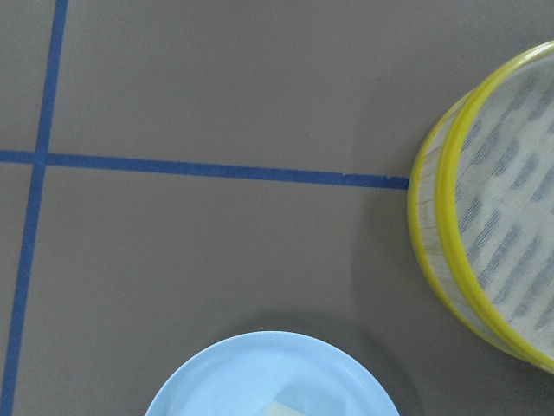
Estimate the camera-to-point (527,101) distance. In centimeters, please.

27.9 cm

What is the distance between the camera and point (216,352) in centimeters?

27.7 cm

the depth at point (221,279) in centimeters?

29.8 cm

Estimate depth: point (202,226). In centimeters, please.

30.2 cm

